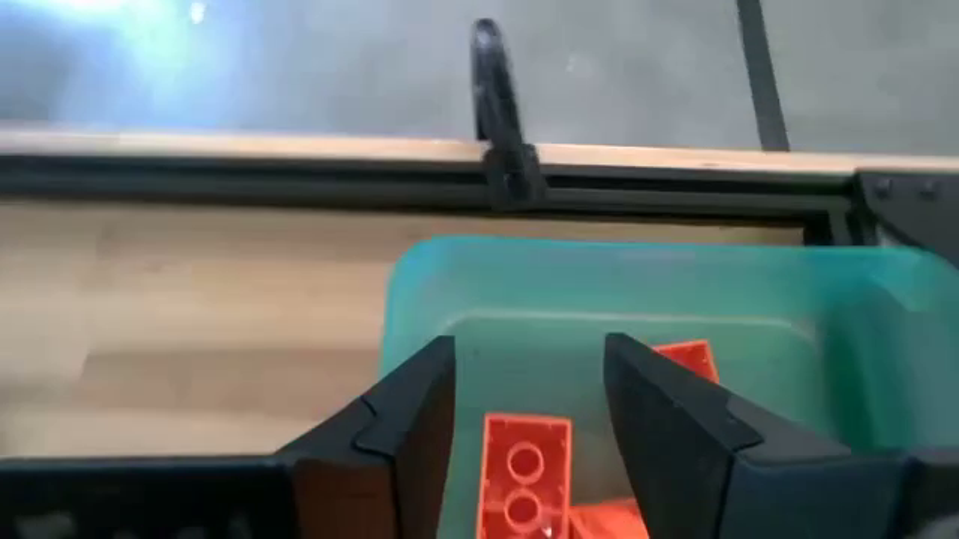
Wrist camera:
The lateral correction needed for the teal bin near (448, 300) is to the left.
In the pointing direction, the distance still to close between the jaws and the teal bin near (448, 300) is 0.10 m.
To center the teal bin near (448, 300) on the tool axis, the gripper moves 0.03 m left and 0.03 m down.
